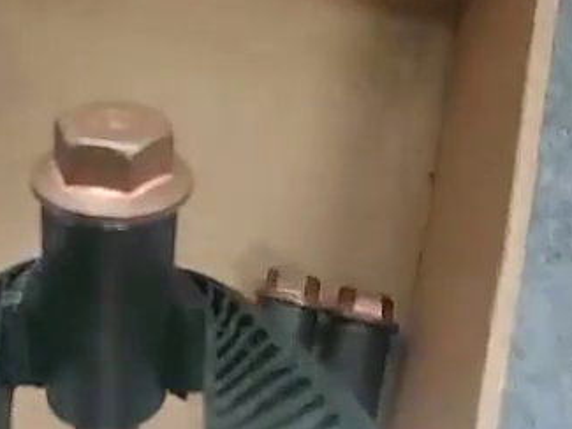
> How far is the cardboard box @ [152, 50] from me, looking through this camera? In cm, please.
about 25.8 cm
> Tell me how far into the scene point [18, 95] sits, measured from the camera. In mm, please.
about 251 mm
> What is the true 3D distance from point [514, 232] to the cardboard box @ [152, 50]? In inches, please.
about 5.1 in
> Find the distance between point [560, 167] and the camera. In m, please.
about 0.265 m
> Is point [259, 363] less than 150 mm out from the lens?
yep
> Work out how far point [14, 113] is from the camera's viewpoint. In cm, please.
about 25.0 cm
